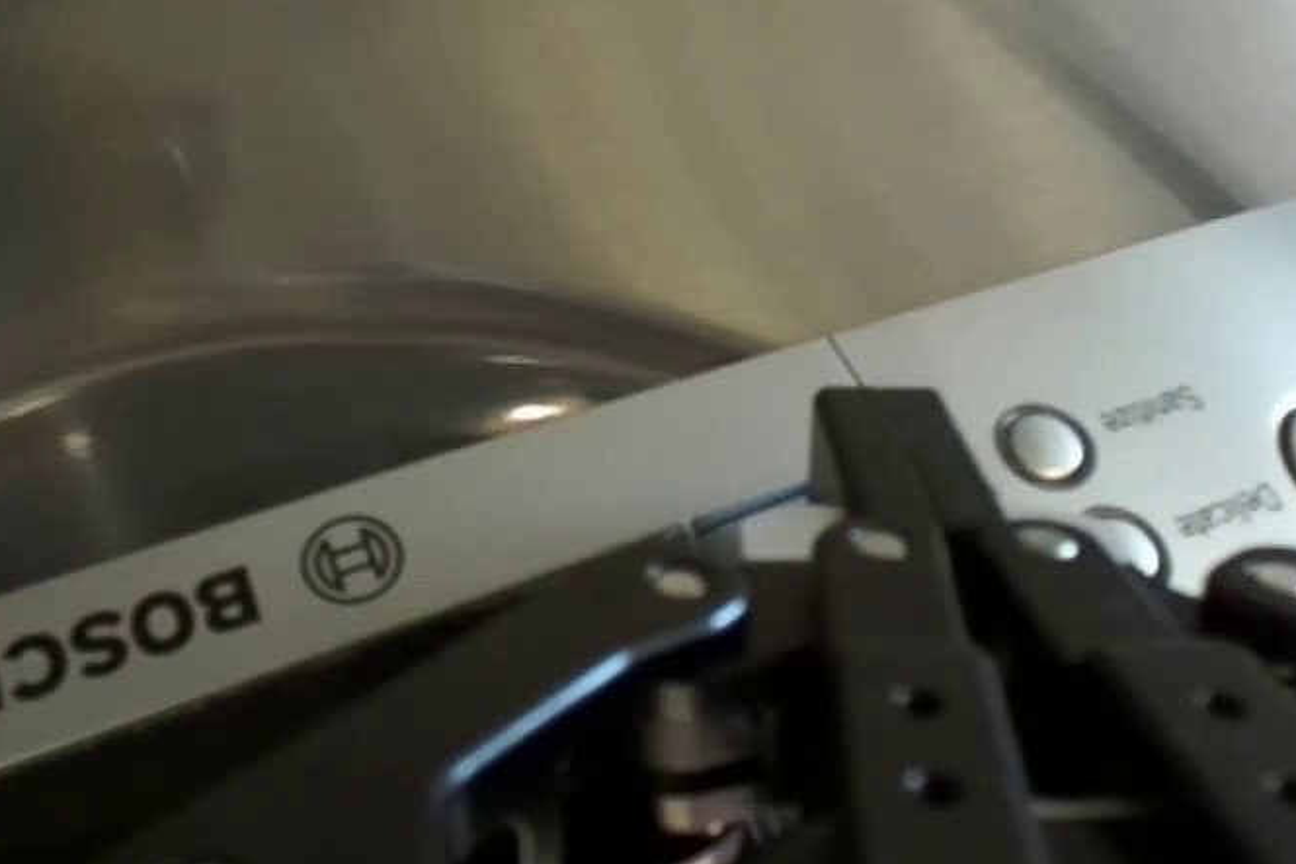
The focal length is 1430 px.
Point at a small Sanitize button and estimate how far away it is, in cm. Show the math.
Location: (1043, 445)
Edge pixels: (995, 434), (1094, 458)
Size in the image = sqrt((1094 - 995)^2 + (458 - 434)^2) = 102 px
Real size: about 1.3 cm
Depth = focal length * real size / size in the image = 1430 * 1.3 / 102 = 18.2 cm
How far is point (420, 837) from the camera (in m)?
0.092
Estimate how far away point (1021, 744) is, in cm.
11.7
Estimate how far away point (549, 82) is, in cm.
24.9
